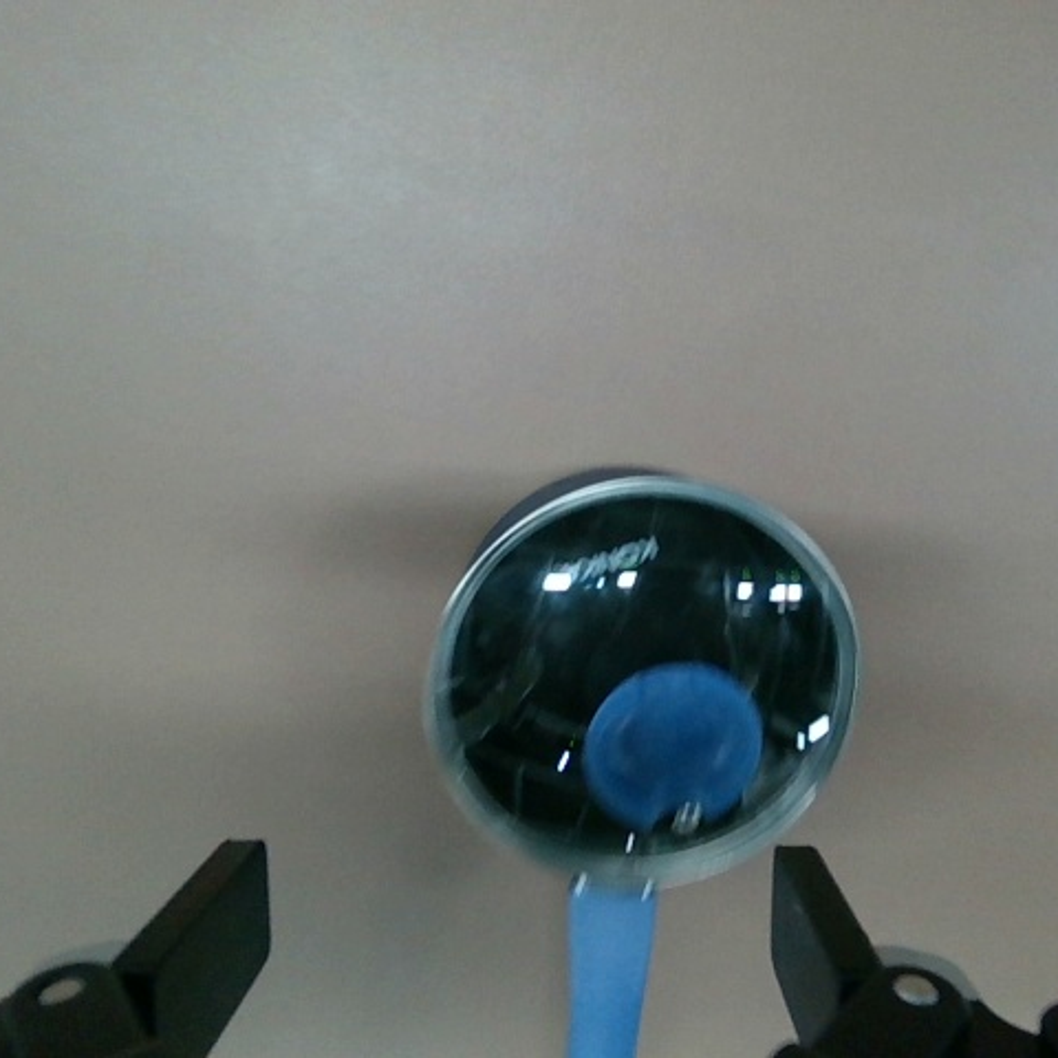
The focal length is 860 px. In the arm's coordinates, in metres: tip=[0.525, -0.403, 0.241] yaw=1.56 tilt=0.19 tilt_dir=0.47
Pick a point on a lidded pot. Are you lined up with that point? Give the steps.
Lidded pot: at (525, 662)
Where the gripper would land: (510, 589)
Error right in the picture ≈ 0.005 m
Error up in the picture ≈ -0.030 m
Picture right, in the arm's axes = (cos(yaw), sin(yaw)) = (cos(1.56), sin(1.56)) = (0.011, 1.000)
Picture up, in the arm's axes = (-sin(yaw), cos(yaw)) = (-1.000, 0.011)
Move = error right * picture right + error up * picture up = 0.005 * (0.011, 1.000) + (-0.030) * (-1.000, 0.011) = (0.030, 0.005) m
Target = tip + move = (0.525, -0.403) + (0.030, 0.005) = (0.555, -0.398) m
Distance to move = sqrt(0.030^2 + 0.005^2) = 0.030 m
Lined up (within 0.02 m)? 0.030 >= 0.02, so no
